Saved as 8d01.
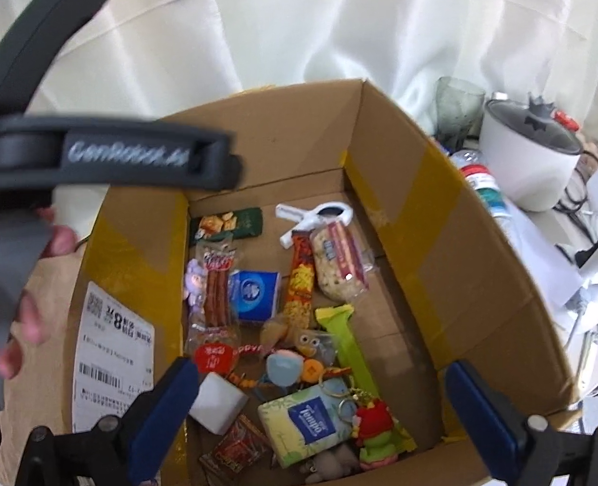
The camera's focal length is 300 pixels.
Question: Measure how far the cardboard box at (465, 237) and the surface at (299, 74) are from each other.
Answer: 33 centimetres

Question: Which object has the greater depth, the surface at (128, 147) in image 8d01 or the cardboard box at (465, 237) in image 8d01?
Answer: The cardboard box at (465, 237) in image 8d01

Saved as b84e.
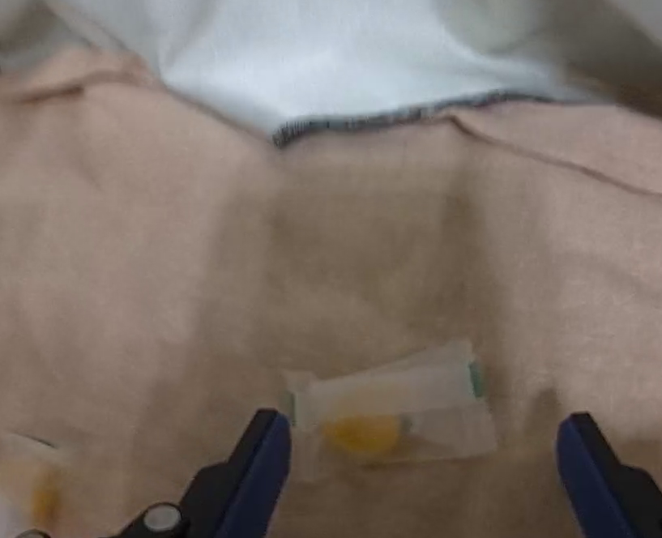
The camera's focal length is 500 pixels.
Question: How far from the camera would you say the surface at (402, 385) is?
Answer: 14 centimetres

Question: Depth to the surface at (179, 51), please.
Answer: 23 centimetres

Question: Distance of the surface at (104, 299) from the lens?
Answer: 17 centimetres

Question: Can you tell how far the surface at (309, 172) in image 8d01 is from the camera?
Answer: 36 centimetres

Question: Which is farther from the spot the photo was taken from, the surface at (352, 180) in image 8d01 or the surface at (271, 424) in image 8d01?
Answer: The surface at (352, 180) in image 8d01

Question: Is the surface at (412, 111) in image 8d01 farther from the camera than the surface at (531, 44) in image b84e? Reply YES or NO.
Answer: YES

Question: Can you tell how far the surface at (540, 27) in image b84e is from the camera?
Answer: 19 centimetres

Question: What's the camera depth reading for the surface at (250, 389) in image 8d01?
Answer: 24 centimetres

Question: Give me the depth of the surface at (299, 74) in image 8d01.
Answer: 37 centimetres

